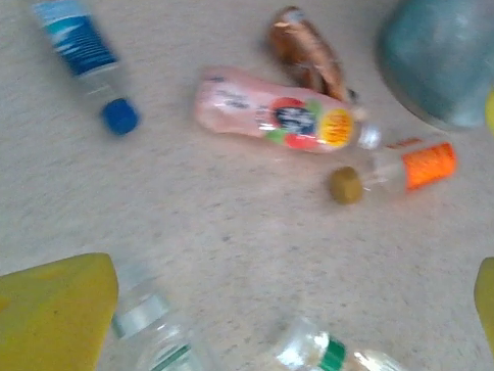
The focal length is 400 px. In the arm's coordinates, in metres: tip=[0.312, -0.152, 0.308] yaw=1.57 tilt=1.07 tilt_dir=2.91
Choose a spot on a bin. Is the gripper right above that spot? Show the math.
Bin: at (472, 40)
Going straight down, the gripper lands at: (169, 339)
Error right in the picture: about 0.272 m
Error up in the picture: about 0.304 m
Picture right, in the arm's axes = (cos(yaw), sin(yaw)) = (cos(1.57), sin(1.57)) = (0.001, 1.000)
Picture up, in the arm's axes = (-sin(yaw), cos(yaw)) = (-1.000, 0.001)
Move = error right * picture right + error up * picture up = 0.272 * (0.001, 1.000) + 0.304 * (-1.000, 0.001) = (-0.304, 0.272) m
Target = tip + move = (0.312, -0.152) + (-0.304, 0.272) = (0.008, 0.120) m
Length of the move = sqrt((-0.304)^2 + 0.272^2) = 0.408 m
Lined up (within 0.02 m)? 0.408 >= 0.02, so no
